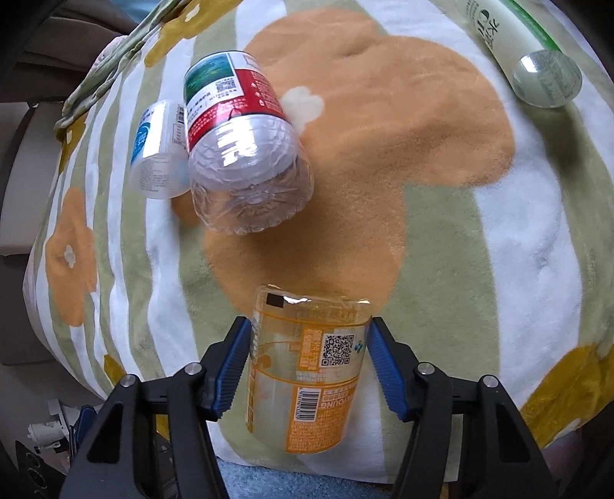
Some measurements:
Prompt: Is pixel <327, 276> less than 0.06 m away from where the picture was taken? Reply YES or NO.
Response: NO

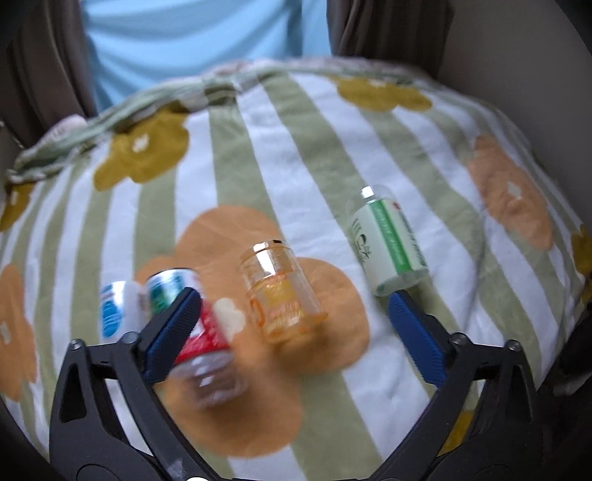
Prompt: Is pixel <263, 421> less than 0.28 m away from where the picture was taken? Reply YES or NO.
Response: YES

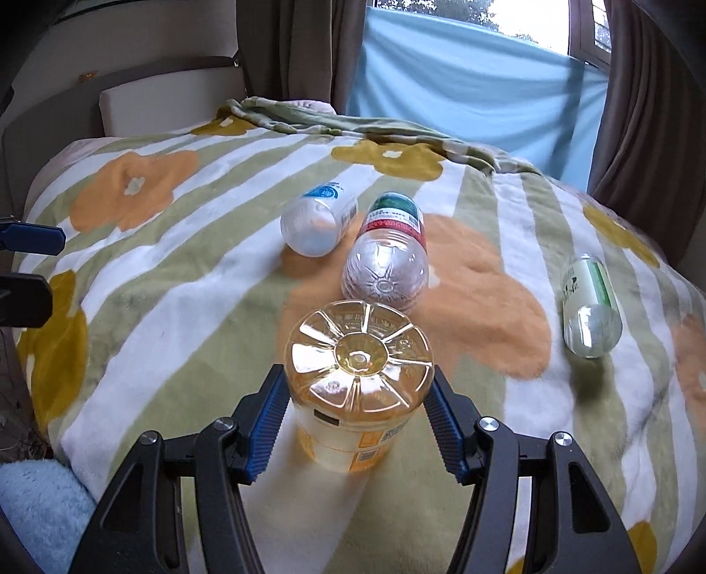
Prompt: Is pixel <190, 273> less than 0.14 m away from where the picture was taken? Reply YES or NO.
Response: NO

